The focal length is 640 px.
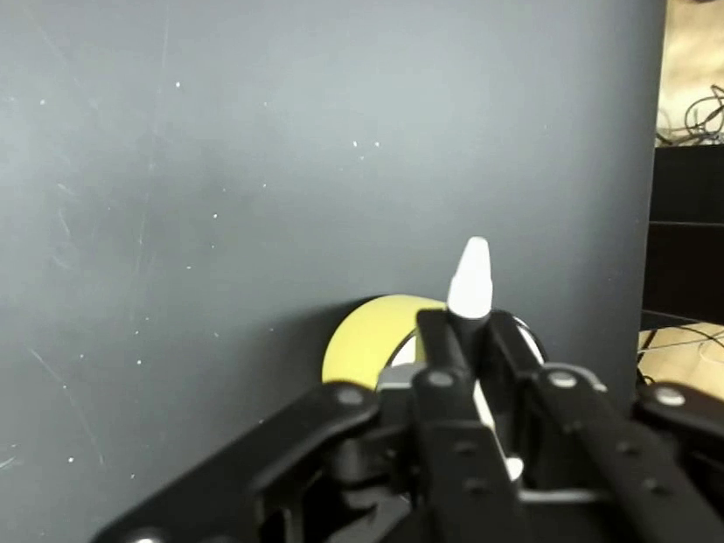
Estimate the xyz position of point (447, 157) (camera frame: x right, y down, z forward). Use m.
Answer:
(0.049, -0.065, 0.369)

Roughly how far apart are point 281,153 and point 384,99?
2.58 inches

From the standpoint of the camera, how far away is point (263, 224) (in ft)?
1.092

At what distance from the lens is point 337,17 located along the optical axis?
0.337 meters

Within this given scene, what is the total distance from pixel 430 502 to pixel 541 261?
331 millimetres

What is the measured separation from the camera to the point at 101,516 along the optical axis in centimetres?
31.6

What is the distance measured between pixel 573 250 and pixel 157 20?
0.899 feet

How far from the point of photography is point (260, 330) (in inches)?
13.29

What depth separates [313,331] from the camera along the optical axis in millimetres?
349

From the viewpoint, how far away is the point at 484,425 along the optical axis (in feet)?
0.343

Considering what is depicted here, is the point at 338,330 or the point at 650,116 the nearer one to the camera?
the point at 338,330

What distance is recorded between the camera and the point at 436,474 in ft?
0.303

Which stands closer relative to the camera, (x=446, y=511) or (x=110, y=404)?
(x=446, y=511)

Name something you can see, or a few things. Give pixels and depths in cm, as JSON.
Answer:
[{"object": "cup", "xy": [363, 344], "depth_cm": 30.8}]

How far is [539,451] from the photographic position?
0.128 meters

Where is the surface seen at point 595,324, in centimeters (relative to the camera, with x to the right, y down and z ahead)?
(15.3, 3.5, 42.1)

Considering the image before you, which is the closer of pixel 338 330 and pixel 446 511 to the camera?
pixel 446 511

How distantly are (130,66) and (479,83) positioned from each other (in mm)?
190
